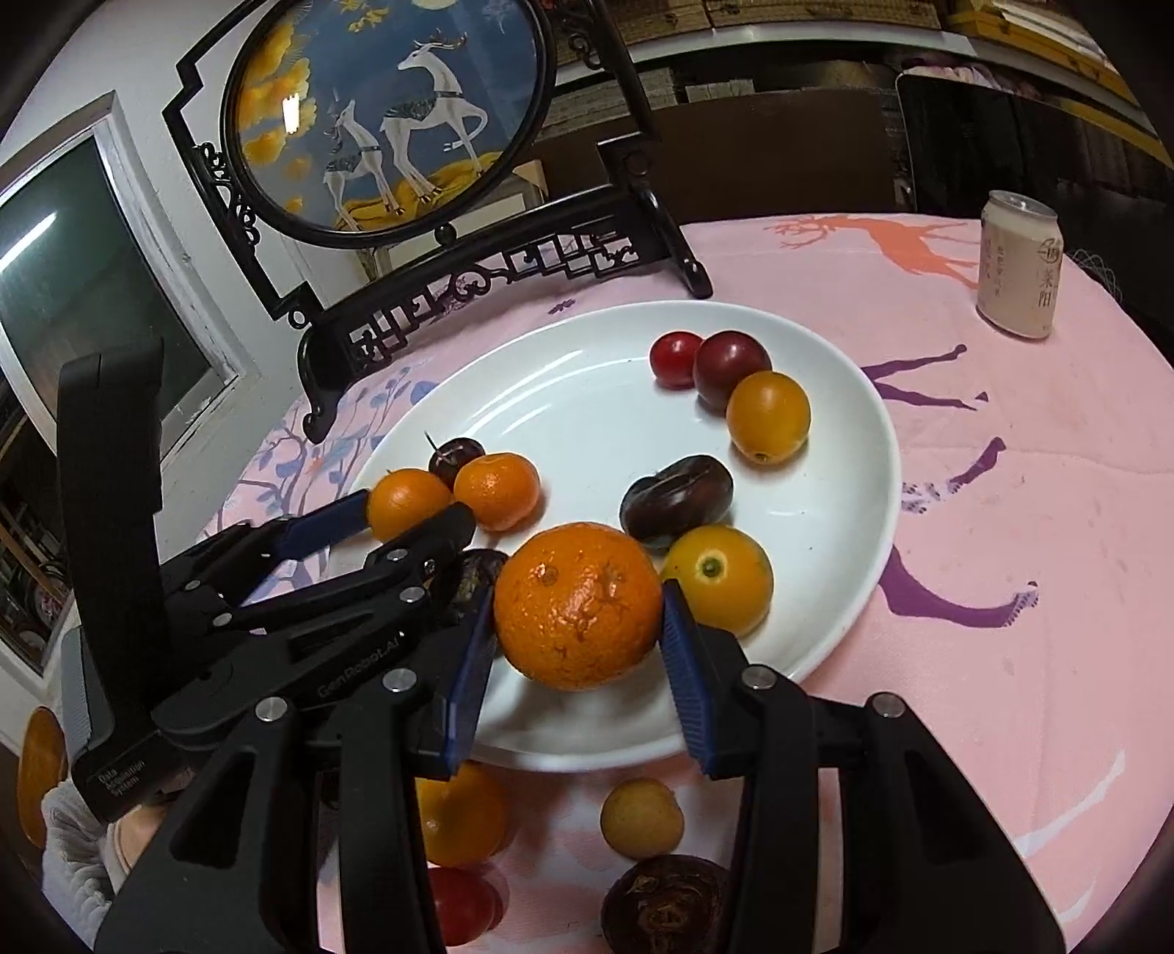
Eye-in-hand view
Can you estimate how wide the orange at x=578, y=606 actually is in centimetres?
4.1 centimeters
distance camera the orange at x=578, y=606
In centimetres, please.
9.8 centimeters
